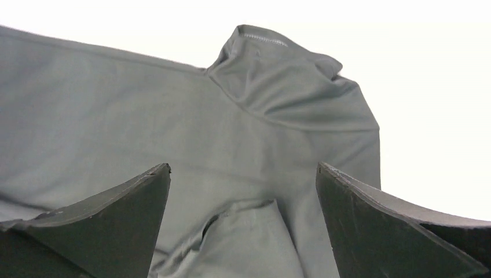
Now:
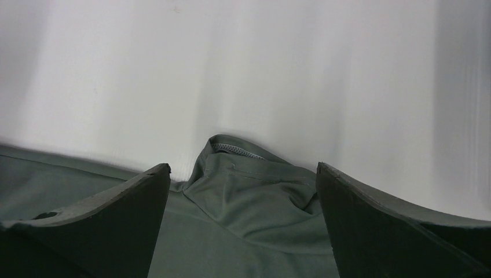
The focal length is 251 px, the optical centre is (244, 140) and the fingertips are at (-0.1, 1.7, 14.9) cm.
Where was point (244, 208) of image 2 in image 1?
[266, 86]
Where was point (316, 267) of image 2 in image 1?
[330, 144]
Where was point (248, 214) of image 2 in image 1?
[270, 92]
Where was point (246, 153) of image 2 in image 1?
[270, 41]
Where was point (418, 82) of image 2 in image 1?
out of view
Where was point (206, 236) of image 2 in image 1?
[227, 116]
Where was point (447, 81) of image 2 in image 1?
out of view
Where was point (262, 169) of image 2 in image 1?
[284, 55]
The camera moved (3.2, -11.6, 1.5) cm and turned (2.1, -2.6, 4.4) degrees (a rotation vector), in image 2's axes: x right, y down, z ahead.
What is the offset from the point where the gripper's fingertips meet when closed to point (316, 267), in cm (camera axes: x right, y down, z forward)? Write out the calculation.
Same point in image 1: (330, 144)
Lens distortion: small
Corrected for the turn = (330, 144) rotated by (-2.1, 2.6, -4.4) degrees = (343, 146)
Parallax in y = 146 - 267 = -121 px
Pixels from centre = 146 - 140 = 6 px
Depth = (focal length × move down - pixels from centre × move ahead) / parallax = (251 × (-11.6) - 6 × 1.5) / (-121) = (-2911.6 - 9) / (-121) = -2920.6 / (-121) = 24.1 cm
Right of the camera ≈ 7.0 cm
Down from the camera ≈ 12.4 cm
From the fingertips = (right, down, depth) - fingertips = (7.0, 12.4, 24.1) - (-0.1, 1.7, 14.9) = (7.1, 10.7, 9.2) cm
Between the fingers? no
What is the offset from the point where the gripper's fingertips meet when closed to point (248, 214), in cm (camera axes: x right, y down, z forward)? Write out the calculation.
Same point in image 1: (270, 92)
Lens distortion: small
Corrected for the turn = (270, 92) rotated by (-2.1, 2.6, -4.4) degrees = (278, 99)
Parallax in y = 99 - 214 = -115 px
Pixels from centre = 99 - 140 = -41 px
Depth = (focal length × move down - pixels from centre × move ahead) / parallax = (251 × (-11.6) - (-41) × 1.5) / (-115) = (-2911.6 - (-61.5)) / (-115) = -2850.1 / (-115) = 24.8 cm
Right of the camera = (x - centre x) × depth / focal length = (248 - 244) × 24.8 / 251 = 0.4 cm
Down from the camera = (y - centre y) × depth / focal length = (214 - 140) × 24.8 / 251 = 7.3 cm
From the fingertips = (right, down, depth) - fingertips = (0.4, 7.3, 24.8) - (-0.1, 1.7, 14.9) = (0.5, 5.6, 9.9) cm
Between the fingers? no
